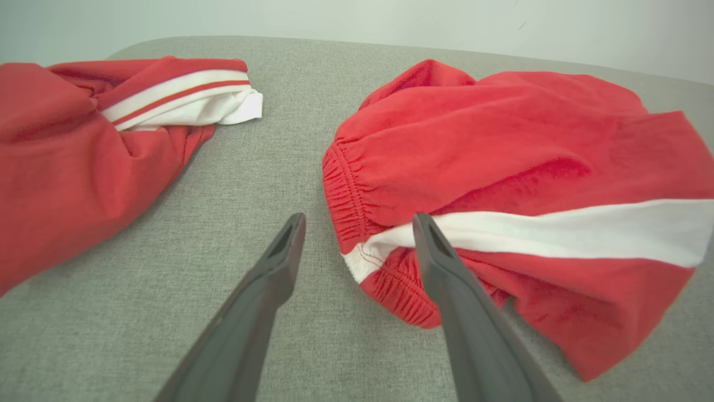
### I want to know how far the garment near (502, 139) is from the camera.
Close to 13.8 cm.

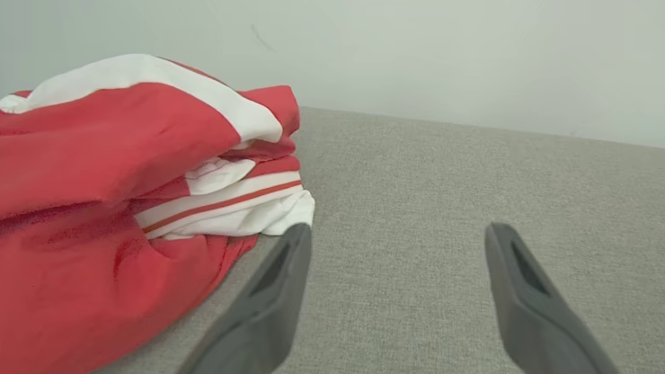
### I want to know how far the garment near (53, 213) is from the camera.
Close to 20.3 cm.

